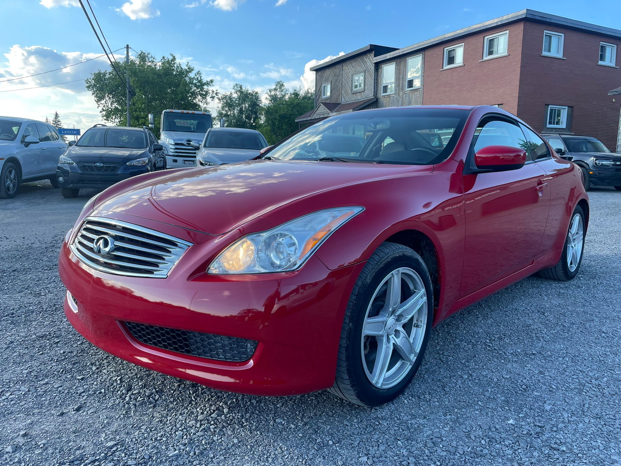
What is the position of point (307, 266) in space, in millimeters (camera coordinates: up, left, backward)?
(-131, 11, -1854)

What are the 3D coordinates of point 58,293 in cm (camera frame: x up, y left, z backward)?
(-47, 195, -368)

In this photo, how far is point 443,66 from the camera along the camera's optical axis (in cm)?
2314

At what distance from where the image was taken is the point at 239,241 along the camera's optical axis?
1.92m

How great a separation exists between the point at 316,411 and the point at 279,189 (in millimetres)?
1053

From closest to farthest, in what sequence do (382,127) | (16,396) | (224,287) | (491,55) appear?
(224,287) → (16,396) → (382,127) → (491,55)

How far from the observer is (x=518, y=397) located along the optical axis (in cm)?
235

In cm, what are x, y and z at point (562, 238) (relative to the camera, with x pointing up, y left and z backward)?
(-5, -216, -407)

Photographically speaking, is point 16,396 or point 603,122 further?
point 603,122

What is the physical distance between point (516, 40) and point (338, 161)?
774 inches

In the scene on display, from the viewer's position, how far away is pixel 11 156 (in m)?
9.96

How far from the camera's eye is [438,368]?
2637mm

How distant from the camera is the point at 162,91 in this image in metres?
47.5

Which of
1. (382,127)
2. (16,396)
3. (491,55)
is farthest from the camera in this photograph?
(491,55)

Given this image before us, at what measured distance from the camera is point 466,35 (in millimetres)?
21688

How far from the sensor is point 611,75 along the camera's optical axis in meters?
21.5

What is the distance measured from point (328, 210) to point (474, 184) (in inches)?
47.4

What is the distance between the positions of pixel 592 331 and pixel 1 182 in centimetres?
1063

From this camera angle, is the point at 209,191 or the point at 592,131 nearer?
the point at 209,191

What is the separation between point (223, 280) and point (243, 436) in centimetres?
68

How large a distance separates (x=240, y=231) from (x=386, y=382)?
1.01 meters

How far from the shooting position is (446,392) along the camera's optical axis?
2.38 metres
